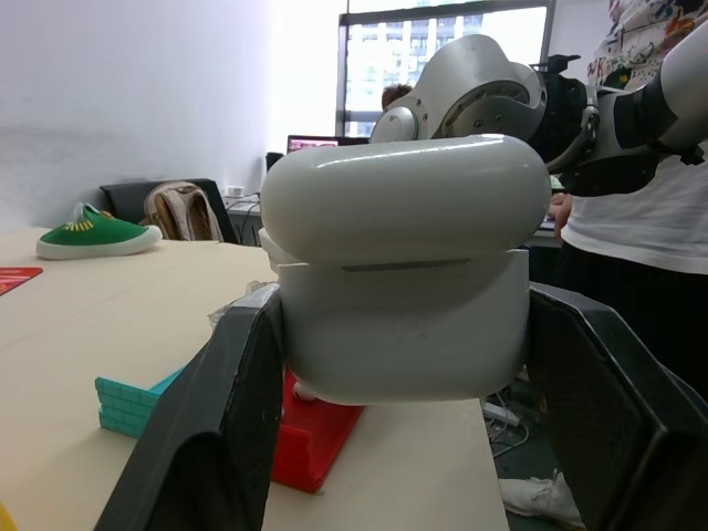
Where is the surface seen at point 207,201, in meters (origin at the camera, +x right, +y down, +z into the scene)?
(-0.388, -0.192, 1.214)

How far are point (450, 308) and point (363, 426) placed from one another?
22.8 cm

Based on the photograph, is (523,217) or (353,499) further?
(353,499)

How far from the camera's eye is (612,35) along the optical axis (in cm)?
85.2

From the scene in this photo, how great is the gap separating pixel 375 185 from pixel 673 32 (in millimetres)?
932

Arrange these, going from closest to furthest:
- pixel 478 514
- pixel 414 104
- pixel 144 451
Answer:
pixel 144 451, pixel 478 514, pixel 414 104

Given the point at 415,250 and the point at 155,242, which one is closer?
the point at 415,250

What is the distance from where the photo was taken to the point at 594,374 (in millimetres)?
66

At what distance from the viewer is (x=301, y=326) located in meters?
0.090

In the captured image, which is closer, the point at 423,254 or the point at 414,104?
the point at 423,254

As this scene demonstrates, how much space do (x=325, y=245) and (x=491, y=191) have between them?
29mm

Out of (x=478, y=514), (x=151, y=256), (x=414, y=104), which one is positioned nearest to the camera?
(x=478, y=514)

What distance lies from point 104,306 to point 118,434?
10.04 inches

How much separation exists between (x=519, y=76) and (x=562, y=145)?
6.3cm

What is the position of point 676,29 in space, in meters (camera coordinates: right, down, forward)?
(0.551, -0.405, 0.710)

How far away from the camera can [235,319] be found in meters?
0.080

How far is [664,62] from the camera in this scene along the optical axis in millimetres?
266

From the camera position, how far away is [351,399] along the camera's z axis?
9.0cm

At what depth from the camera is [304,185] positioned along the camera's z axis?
71 millimetres

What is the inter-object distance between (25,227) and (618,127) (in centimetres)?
102.0

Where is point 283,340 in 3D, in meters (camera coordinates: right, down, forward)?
(-0.014, 0.015, 0.094)

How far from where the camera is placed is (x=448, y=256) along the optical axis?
79mm

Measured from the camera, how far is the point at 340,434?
0.901 ft
